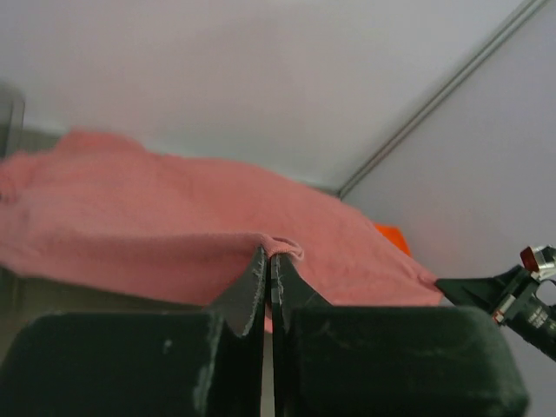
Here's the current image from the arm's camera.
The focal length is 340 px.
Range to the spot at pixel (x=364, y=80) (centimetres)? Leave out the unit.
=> 83.4
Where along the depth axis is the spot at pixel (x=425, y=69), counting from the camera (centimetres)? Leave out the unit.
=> 87.3
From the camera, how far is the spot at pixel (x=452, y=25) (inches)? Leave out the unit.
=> 31.0
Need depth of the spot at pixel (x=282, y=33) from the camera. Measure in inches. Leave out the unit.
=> 26.1
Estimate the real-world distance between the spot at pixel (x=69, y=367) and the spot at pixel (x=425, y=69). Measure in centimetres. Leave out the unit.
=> 100.5
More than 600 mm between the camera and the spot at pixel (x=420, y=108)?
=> Yes
